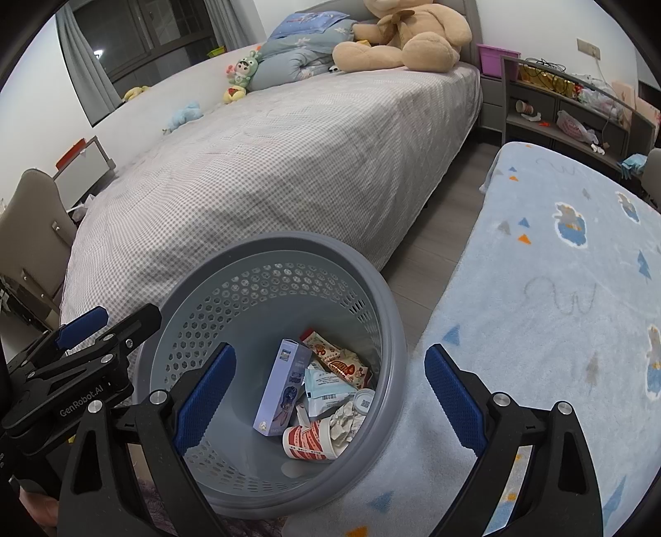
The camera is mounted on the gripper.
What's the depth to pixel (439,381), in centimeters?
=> 9.3 cm
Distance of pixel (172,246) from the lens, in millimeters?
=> 267 mm
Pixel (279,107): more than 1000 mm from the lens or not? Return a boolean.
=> False
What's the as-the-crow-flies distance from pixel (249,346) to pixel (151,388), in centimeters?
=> 16.7 cm
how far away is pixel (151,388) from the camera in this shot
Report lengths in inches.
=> 7.7 in
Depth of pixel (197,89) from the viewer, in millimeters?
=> 1181 mm
